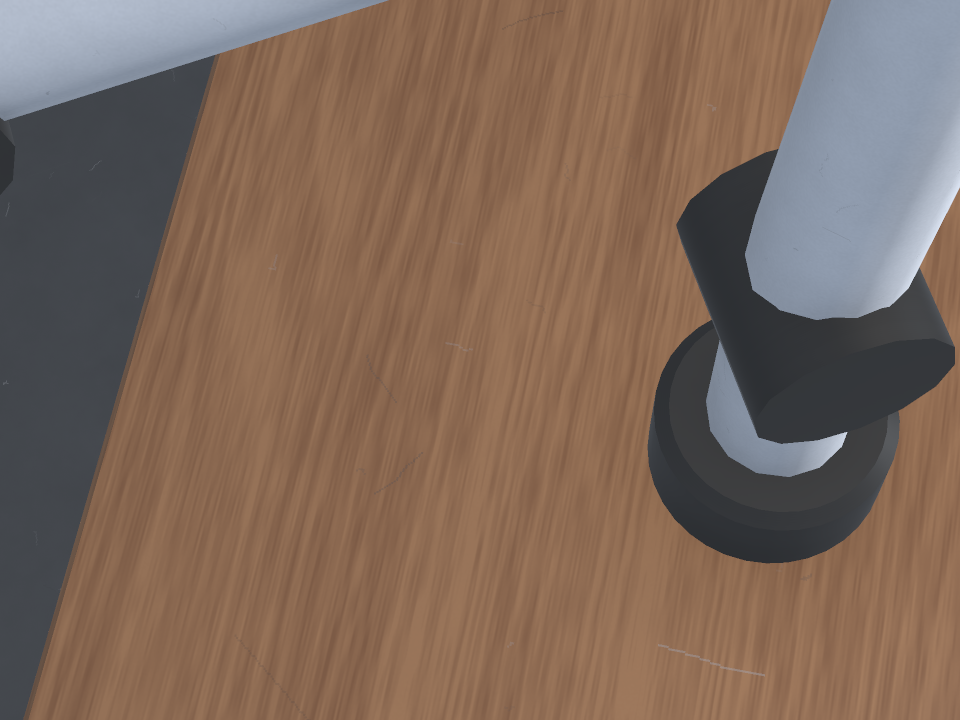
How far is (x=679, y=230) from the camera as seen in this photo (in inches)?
22.20

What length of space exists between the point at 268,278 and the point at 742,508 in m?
0.169

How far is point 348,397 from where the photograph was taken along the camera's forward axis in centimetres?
66.4

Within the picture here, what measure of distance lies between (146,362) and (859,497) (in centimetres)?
21.8

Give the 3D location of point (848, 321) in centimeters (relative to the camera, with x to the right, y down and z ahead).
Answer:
(8.8, -0.9, 52.5)

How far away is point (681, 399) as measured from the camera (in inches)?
24.62

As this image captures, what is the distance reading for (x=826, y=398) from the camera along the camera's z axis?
0.543 m

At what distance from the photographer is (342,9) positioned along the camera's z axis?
0.397 m

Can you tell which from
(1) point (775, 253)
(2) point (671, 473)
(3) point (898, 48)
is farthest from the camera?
(2) point (671, 473)

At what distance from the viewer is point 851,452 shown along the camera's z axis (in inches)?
24.35

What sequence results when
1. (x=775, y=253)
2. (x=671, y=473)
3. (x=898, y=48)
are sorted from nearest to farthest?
(x=898, y=48) < (x=775, y=253) < (x=671, y=473)

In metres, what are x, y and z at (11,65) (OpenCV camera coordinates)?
(-0.086, -0.054, 0.404)

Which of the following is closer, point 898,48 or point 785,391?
point 898,48

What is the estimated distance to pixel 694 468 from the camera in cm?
61.6

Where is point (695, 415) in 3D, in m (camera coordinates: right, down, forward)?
(0.061, 0.016, 0.623)

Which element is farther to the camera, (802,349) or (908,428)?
(908,428)

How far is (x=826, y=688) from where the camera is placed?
62.6cm

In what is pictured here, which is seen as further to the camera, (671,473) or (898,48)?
(671,473)

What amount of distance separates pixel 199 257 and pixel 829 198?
26.0 centimetres

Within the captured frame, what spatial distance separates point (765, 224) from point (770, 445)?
0.318ft

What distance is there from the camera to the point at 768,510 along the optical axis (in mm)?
611

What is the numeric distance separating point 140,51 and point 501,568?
0.904ft

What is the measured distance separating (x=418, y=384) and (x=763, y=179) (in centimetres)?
16.1
